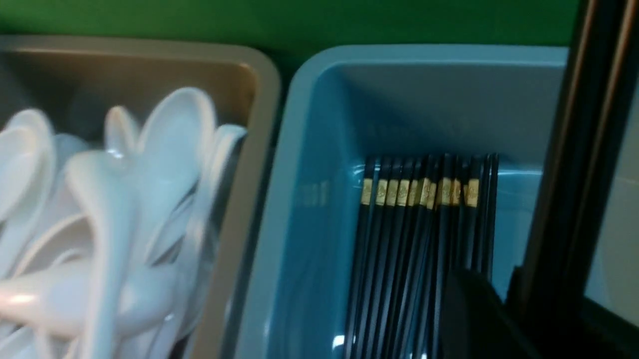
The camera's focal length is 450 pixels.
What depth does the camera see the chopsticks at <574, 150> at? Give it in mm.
83 millimetres
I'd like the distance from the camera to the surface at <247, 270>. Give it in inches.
8.3 inches
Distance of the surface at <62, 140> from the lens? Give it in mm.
261 millimetres
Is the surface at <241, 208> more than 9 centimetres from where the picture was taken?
yes
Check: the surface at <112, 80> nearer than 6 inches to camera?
no
